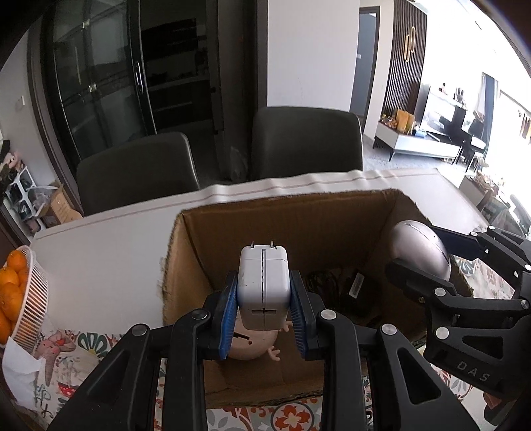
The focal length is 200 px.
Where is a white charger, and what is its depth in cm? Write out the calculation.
Position in the image: (264, 287)
Edge pixels: (238, 287), (290, 286)
Size in pixels = √((290 − 238)² + (287 − 286)²) = 52 px
Actual size ≈ 2.8 cm
Depth = focal length × actual size ÷ size in pixels = 200 × 2.8 ÷ 52 = 10.8 cm
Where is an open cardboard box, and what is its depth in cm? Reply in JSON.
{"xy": [348, 212], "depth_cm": 19.6}
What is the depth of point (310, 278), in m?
0.243
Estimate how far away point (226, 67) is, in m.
1.007
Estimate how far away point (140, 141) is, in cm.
40.1
